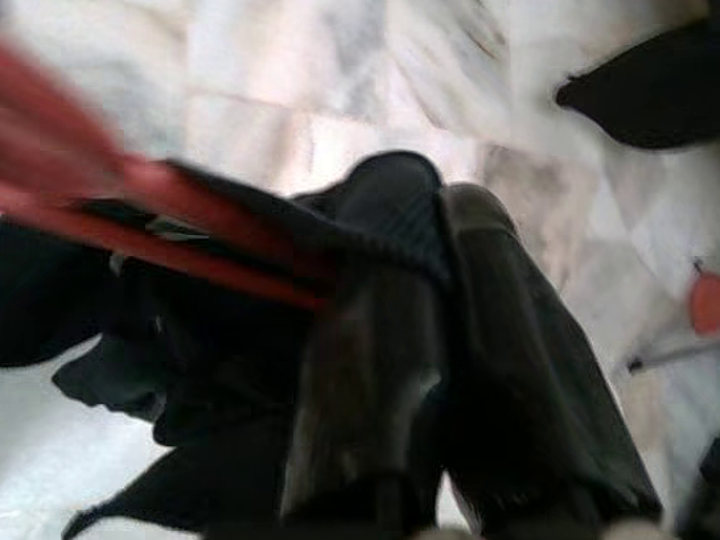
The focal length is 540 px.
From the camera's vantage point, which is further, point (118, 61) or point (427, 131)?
point (427, 131)

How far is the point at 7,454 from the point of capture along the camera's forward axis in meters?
0.672

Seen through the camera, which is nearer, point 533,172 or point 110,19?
point 110,19

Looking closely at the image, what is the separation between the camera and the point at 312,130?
2.934ft

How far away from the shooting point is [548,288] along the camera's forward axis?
71 millimetres

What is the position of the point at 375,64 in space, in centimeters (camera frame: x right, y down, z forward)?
(3.0, -37.3, 96.0)

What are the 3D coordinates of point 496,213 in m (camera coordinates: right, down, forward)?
(0.020, -0.008, 0.079)

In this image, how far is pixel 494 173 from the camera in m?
1.078

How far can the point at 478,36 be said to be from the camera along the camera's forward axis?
1.086 meters

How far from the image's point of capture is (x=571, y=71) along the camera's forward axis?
1.220 m

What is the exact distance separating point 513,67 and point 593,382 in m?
1.182

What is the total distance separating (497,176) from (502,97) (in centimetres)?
17.4

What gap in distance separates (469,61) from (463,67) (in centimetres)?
2.7

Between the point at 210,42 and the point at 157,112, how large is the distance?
0.470 ft

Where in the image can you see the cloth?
[155, 334]

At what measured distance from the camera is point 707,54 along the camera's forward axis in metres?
0.906

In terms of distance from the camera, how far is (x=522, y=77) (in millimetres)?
1140

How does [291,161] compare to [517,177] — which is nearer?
[291,161]
